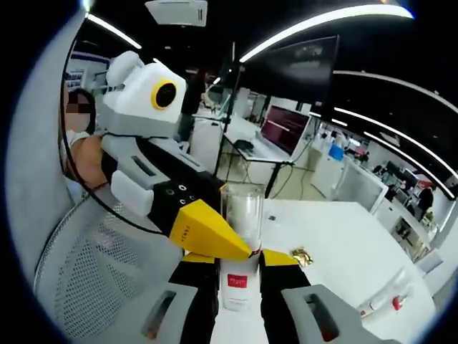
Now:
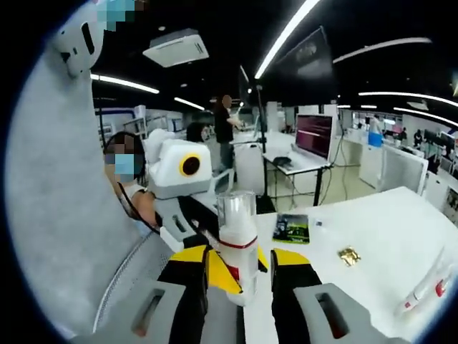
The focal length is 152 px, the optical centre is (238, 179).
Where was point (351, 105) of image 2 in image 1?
[321, 115]
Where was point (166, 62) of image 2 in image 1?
[161, 19]
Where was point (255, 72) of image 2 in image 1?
[244, 54]
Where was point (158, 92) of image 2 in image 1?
[140, 47]
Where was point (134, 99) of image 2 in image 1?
[115, 49]
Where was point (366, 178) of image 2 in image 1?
[318, 185]
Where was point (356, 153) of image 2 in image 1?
[313, 159]
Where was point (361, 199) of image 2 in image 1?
[316, 203]
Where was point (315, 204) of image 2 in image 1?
[266, 197]
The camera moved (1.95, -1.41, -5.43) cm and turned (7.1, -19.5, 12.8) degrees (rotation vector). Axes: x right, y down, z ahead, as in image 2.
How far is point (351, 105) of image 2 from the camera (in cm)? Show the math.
Same point in image 1: (321, 115)
Lens distortion: too large to triangulate
Estimated depth ≈ 380.1 cm
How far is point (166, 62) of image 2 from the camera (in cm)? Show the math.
Same point in image 1: (161, 19)
Lens distortion: too large to triangulate
Estimated depth ≈ 189.9 cm
